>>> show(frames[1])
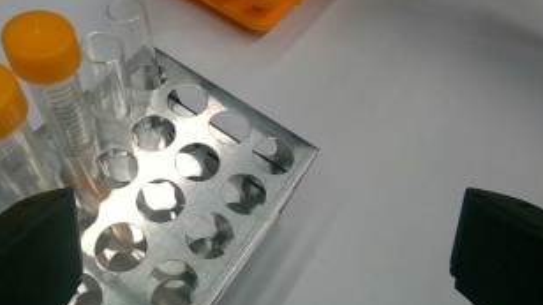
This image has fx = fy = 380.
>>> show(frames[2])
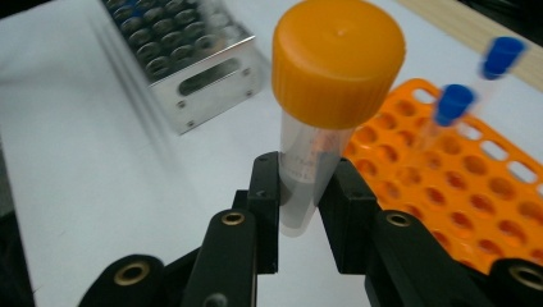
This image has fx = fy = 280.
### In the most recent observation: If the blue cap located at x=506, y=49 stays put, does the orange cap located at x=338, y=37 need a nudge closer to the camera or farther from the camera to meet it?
Farther

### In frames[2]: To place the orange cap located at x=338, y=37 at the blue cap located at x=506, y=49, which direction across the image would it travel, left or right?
Right

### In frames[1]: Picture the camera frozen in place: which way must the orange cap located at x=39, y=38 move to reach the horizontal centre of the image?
Right

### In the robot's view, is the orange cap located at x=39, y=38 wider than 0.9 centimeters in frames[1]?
Yes

